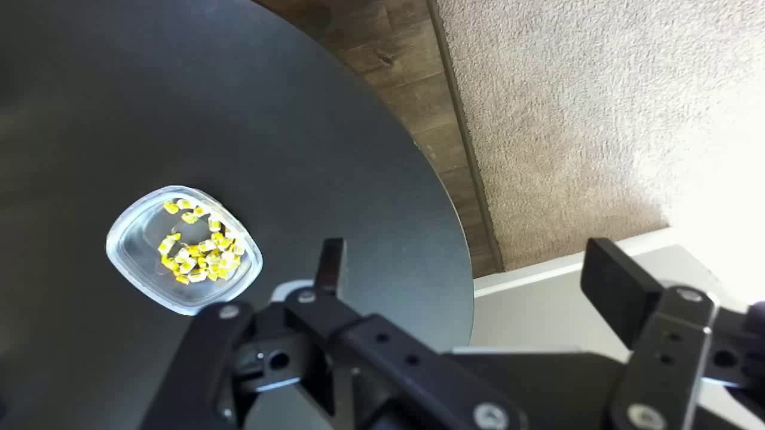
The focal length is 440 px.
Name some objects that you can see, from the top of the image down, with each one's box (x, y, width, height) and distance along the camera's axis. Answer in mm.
1. clear plastic container: [106, 186, 157, 129]; 598 mm
2. yellow and white candy: [158, 233, 22, 23]; 608 mm
3. yellow and white candy: [219, 251, 17, 20]; 626 mm
4. yellow and white candy: [187, 269, 21, 13]; 636 mm

